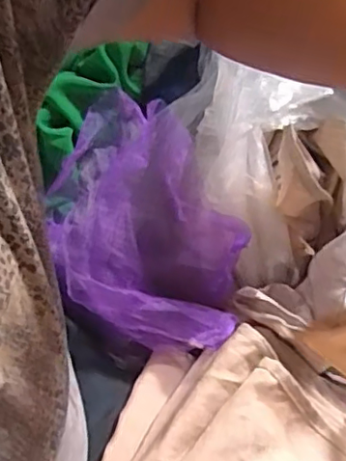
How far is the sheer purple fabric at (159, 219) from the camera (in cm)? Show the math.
Endpoints: (120, 89), (120, 345)
Physical size ≈ 21.4 cm
Size in the image = 345 - 89 = 256 px
Focal length ≈ 600 px
Distance = focal length · physical size / size in the image = 600 · 21.4 / 256 = 50.2 cm
